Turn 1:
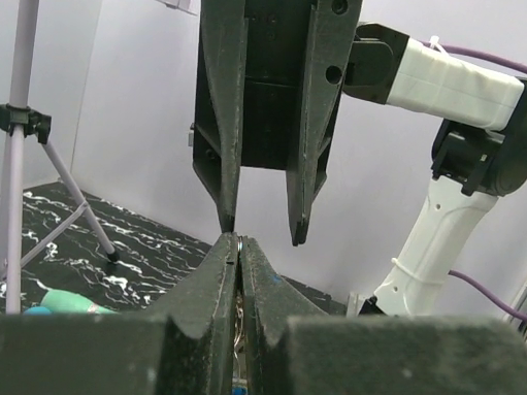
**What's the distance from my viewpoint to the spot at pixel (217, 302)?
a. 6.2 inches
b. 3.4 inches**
b

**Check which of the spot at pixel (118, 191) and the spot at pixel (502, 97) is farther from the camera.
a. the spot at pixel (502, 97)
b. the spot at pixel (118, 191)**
b

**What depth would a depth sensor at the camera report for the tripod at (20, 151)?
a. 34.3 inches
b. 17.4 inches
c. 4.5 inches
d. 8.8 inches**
b

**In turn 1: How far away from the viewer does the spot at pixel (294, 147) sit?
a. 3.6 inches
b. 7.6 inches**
b

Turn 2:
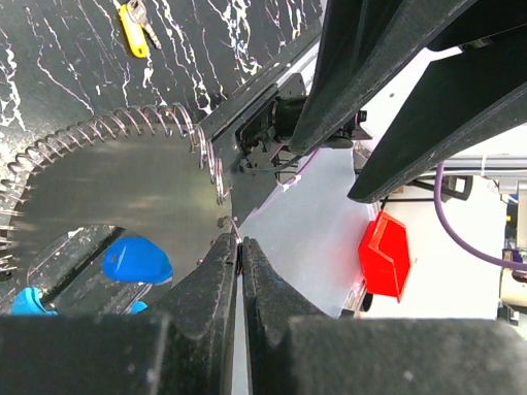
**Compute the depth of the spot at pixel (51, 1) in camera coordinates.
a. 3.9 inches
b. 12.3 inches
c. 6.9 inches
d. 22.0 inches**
b

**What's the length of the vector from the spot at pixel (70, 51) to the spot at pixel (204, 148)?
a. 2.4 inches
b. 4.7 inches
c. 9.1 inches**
c

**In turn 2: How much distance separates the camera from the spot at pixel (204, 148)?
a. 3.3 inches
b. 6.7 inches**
b

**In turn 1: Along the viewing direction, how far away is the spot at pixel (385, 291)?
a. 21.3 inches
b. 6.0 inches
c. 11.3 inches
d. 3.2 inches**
a

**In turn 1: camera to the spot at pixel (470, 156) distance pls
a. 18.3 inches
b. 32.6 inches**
a

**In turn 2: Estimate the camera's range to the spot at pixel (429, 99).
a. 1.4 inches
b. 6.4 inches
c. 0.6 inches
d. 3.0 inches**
b

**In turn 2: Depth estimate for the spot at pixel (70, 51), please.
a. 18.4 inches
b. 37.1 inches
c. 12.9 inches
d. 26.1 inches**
c

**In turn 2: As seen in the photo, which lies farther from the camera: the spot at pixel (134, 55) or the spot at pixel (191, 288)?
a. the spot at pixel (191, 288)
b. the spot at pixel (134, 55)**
b

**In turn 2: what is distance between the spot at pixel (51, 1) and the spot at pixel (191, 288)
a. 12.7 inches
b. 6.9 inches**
a

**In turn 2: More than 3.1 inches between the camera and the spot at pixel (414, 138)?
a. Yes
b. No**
a

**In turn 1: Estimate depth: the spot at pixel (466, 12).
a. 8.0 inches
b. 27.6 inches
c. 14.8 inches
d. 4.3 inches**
b

